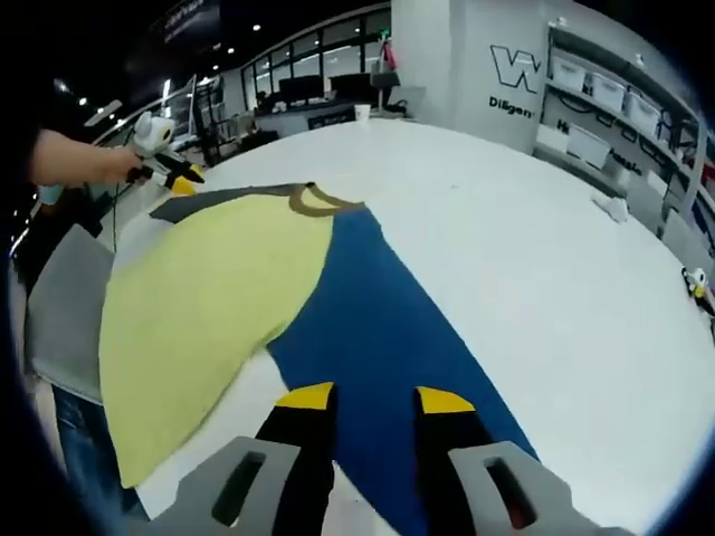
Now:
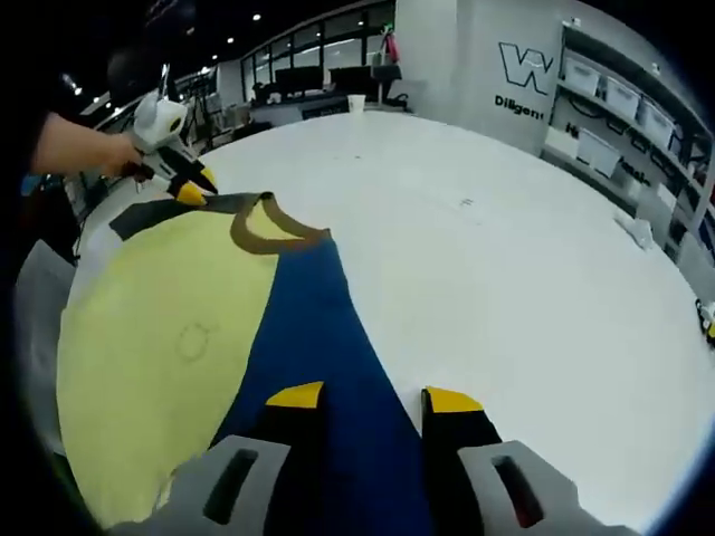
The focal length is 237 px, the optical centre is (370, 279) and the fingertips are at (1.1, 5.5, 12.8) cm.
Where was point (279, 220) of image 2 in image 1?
[325, 198]
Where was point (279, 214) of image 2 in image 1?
[324, 195]
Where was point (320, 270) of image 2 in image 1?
[363, 233]
